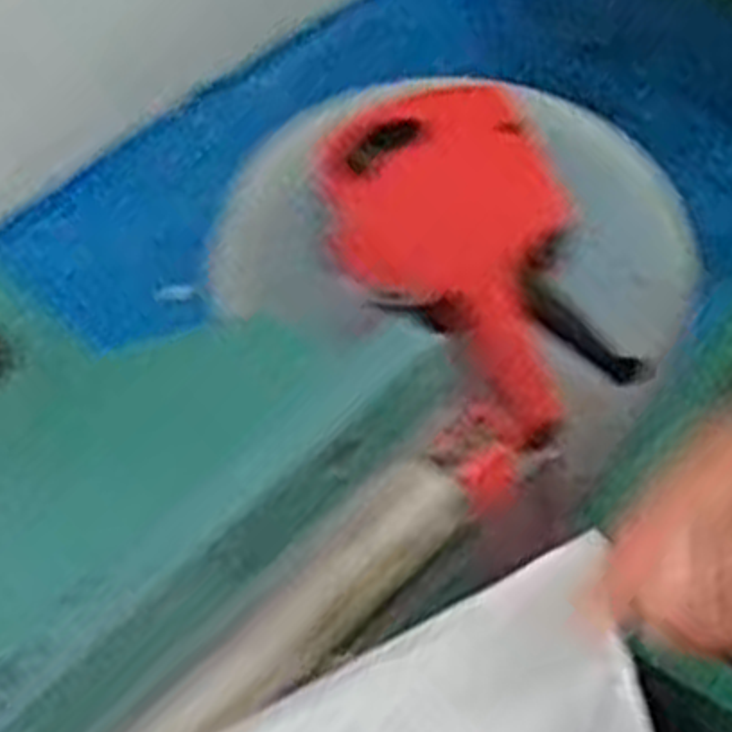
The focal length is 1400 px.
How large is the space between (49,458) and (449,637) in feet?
0.52

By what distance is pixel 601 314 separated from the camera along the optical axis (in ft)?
2.37

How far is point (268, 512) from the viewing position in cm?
43.9

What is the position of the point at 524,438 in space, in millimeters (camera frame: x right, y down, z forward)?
(76, 35, 669)

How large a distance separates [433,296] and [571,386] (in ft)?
0.27

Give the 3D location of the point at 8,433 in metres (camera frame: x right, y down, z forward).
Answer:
(-0.109, 0.020, 0.445)

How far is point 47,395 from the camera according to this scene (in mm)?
457

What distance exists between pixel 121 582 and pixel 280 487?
5.8 cm

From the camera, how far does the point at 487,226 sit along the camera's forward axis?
2.394 feet

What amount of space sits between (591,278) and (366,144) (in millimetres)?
141

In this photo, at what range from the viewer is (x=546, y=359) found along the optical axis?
27.81 inches

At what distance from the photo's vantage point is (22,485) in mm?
430

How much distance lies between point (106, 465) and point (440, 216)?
0.33 metres

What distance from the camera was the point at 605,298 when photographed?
2.385 ft

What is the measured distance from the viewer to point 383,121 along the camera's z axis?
30.16 inches

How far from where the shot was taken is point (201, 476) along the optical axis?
44.1 centimetres

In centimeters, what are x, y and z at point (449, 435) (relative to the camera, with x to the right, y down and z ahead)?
(3.1, 2.5, 51.8)
